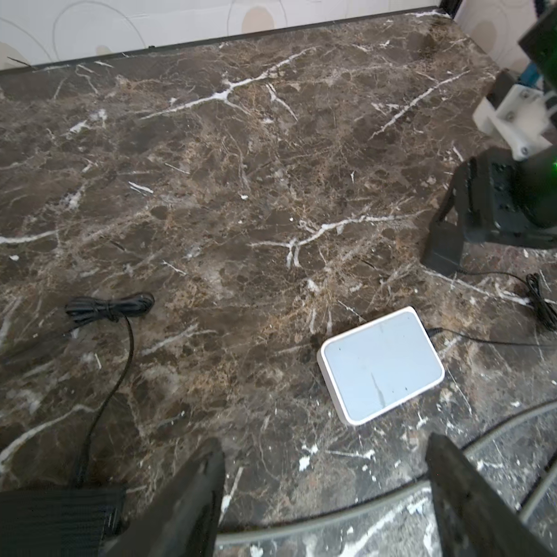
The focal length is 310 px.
Question: How much more must the gripper move forward for its fingers to be level with the black plug located at x=435, y=332? Reply in plain English.
Answer: Along the gripper's pointing direction, the black plug located at x=435, y=332 lies ahead of the fingertips by 20.5 cm.

Question: to reach the black plug located at x=435, y=332 do the jaws go right? (yes/no)
Answer: yes

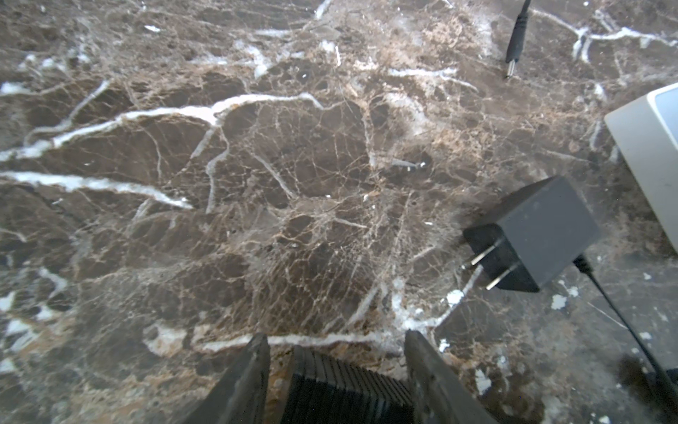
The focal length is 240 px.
Question: How much more must the gripper move forward for its fingers to be level with the black power adapter located at x=532, y=235? Reply in plain English.
Answer: Along the gripper's pointing direction, the black power adapter located at x=532, y=235 lies ahead of the fingertips by 3.1 cm.

Question: to reach the black power adapter located at x=532, y=235 do the jaws go right? (yes/no)
Answer: yes

